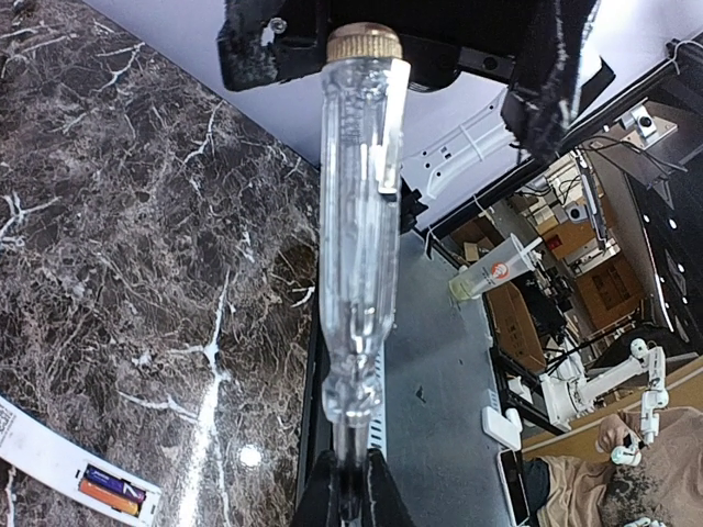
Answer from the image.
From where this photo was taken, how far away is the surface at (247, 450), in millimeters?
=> 300 mm
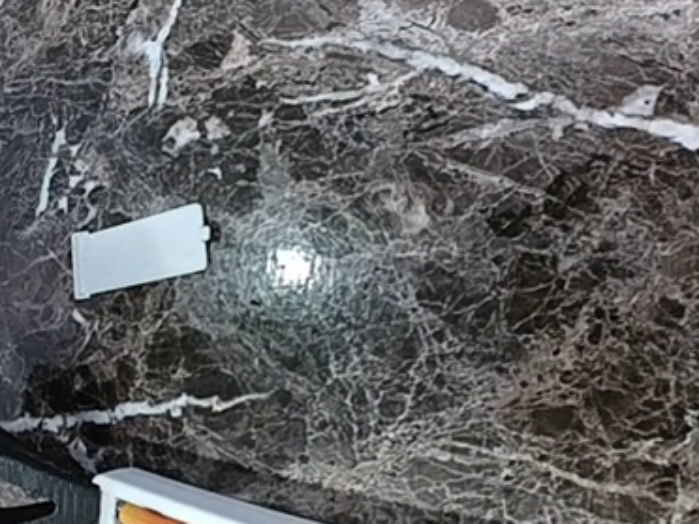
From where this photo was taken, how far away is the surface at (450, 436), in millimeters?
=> 180 mm
